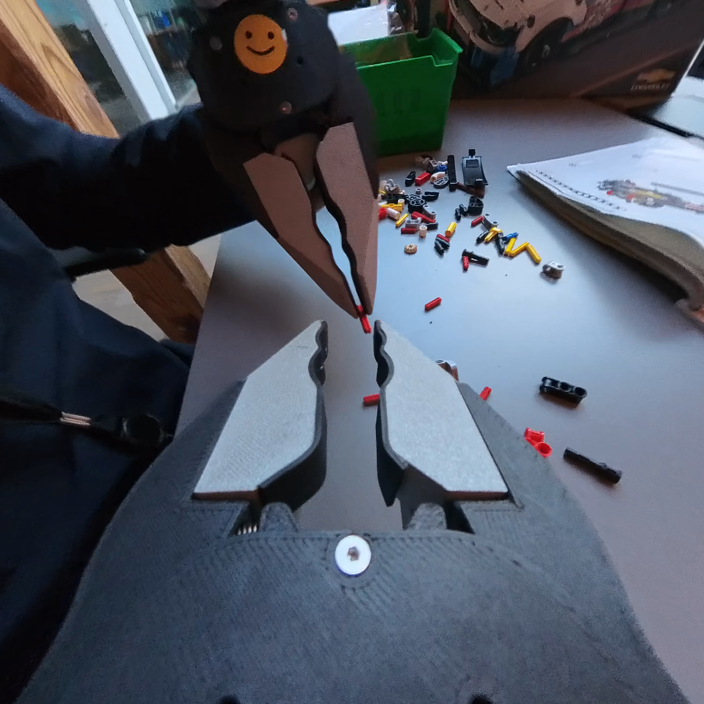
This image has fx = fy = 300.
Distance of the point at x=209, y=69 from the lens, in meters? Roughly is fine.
0.15 m.

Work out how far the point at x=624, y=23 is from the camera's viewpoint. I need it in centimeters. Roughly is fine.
42 cm.

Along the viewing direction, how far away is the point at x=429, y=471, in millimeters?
68 mm.

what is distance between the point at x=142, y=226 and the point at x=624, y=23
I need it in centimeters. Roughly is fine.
70 cm.

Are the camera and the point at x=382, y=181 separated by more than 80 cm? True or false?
False.

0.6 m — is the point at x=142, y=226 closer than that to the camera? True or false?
True.

